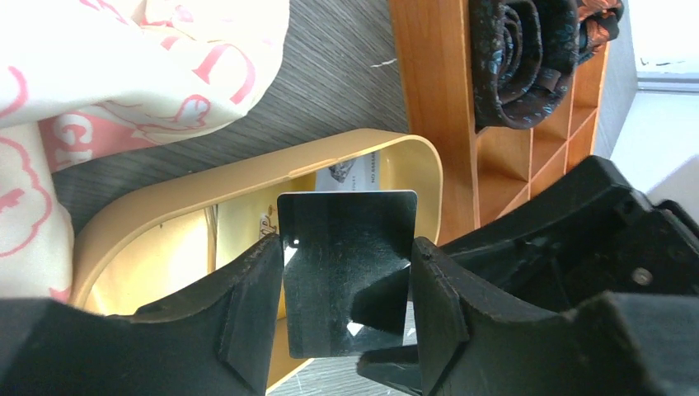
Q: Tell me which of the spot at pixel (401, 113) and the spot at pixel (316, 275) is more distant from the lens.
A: spot at pixel (401, 113)
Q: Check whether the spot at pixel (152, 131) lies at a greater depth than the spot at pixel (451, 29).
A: no
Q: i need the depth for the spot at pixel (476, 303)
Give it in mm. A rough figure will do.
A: 76
